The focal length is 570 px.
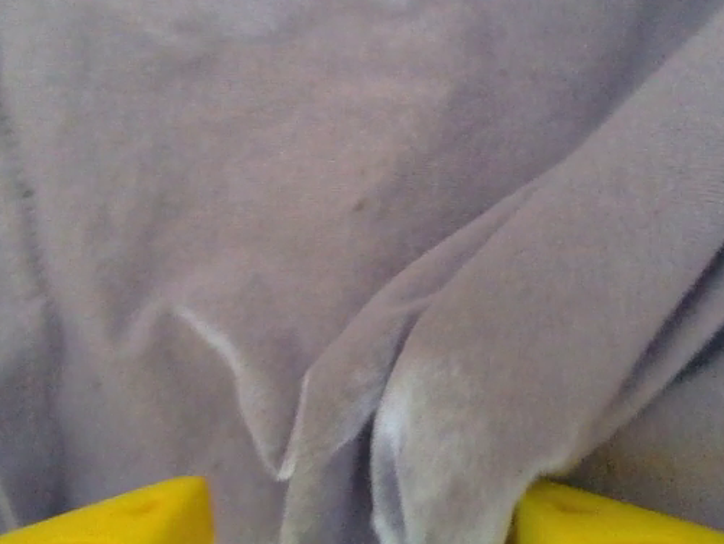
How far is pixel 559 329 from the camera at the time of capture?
0.257ft

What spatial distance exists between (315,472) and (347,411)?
0.060 ft

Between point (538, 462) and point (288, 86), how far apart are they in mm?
99

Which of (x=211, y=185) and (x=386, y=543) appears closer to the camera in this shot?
(x=386, y=543)

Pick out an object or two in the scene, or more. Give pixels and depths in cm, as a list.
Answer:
- t-shirt [331,161]: 12.7 cm

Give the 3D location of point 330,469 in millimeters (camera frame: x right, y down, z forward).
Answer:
(-6, 36, 101)

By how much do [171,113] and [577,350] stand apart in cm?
10.9

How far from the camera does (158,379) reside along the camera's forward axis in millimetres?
131

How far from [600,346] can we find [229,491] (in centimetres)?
9.2

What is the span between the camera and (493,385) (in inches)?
3.12

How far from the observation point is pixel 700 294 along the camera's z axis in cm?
8.0

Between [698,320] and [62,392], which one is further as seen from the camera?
[62,392]

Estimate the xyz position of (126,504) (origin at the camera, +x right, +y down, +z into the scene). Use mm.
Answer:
(-34, 33, 79)

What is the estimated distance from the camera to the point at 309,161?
0.129m

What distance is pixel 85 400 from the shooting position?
135mm

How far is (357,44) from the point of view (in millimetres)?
129

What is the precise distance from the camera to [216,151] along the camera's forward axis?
0.136 meters
